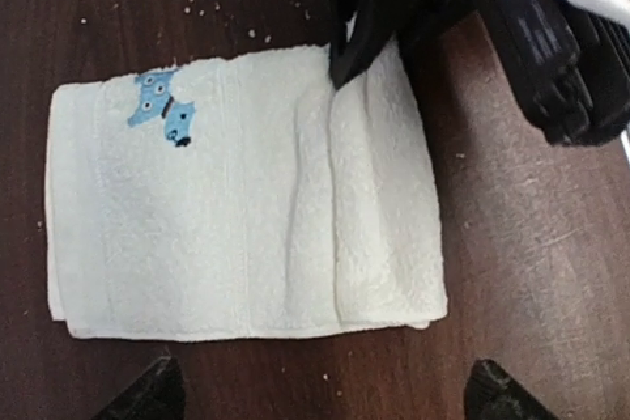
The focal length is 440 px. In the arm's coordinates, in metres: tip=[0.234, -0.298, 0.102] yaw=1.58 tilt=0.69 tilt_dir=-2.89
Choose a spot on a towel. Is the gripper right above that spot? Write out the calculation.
Towel: pixel (235, 198)
Where the gripper would land: (367, 330)
Offset right in the picture ≈ -0.058 m
Offset up in the picture ≈ 0.060 m
Picture right, in the arm's axes = (cos(yaw), sin(yaw)) = (cos(1.58), sin(1.58)) = (-0.009, 1.000)
Picture up, in the arm's axes = (-sin(yaw), cos(yaw)) = (-1.000, -0.009)
Move = offset right × picture right + offset up × picture up = -0.058 × (-0.009, 1.000) + 0.060 × (-1.000, -0.009) = (-0.059, -0.059) m
Target = tip + move = (0.234, -0.298) + (-0.059, -0.059) = (0.175, -0.357) m
Length of the move = √((-0.059)² + (-0.059)²) = 0.083 m
Lined up (within 0.02 m)? 0.083 ≥ 0.02, so no
